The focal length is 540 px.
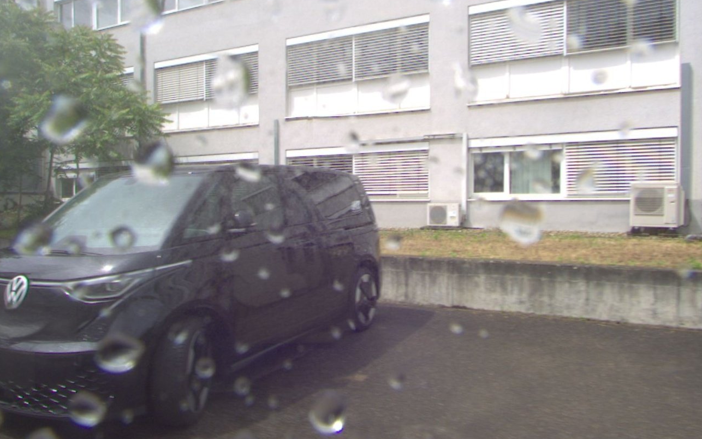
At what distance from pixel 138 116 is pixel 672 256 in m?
12.5

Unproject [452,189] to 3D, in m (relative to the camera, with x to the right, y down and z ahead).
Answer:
(2.48, -0.71, 13.23)

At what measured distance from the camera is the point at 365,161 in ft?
47.1

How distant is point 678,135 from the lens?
36.6 ft

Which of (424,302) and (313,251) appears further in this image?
(424,302)

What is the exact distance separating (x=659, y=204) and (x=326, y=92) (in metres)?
8.52

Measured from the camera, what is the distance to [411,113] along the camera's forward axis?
44.7 feet

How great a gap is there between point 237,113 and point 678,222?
38.6ft

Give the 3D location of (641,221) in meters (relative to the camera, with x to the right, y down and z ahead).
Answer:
(5.85, 0.05, 11.09)

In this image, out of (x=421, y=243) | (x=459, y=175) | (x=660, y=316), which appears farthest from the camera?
(x=459, y=175)

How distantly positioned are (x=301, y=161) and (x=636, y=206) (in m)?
9.98

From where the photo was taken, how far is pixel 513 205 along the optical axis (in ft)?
41.3

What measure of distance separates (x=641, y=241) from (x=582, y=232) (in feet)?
4.60

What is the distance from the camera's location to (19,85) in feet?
44.4

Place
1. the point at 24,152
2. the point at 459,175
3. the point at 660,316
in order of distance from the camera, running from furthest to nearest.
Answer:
the point at 24,152 > the point at 459,175 > the point at 660,316

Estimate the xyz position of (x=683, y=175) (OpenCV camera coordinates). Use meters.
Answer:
(6.67, -0.85, 11.06)

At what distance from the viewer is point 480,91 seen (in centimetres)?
1300

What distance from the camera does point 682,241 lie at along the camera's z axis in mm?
10118

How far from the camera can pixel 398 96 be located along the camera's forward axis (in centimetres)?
1396

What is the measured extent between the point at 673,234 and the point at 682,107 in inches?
99.0

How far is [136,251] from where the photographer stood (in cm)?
366

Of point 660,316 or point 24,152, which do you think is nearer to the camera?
point 660,316

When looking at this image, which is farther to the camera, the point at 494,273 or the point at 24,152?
the point at 24,152
